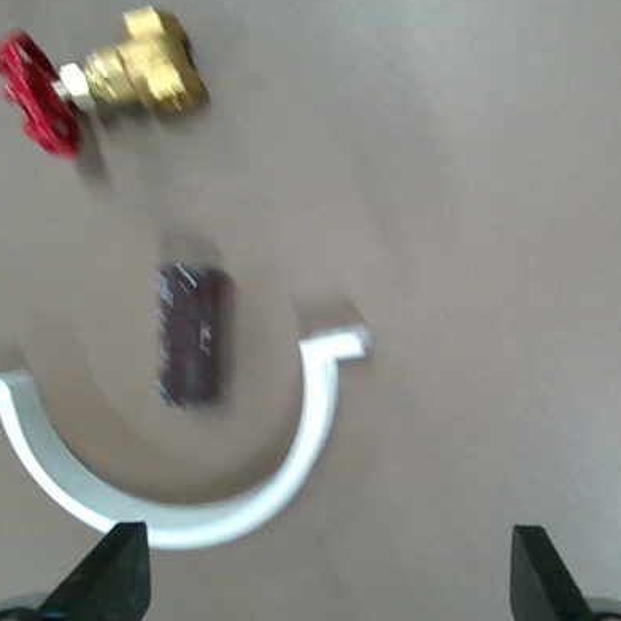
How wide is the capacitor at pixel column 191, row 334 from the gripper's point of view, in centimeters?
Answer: About 3.3 cm.
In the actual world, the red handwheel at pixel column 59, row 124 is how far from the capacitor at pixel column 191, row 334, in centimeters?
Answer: About 10.4 cm.
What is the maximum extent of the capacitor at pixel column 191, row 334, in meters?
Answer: About 0.067 m.
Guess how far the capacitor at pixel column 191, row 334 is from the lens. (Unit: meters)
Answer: About 0.276 m.
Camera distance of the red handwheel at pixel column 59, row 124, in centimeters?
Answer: About 25.9 cm.
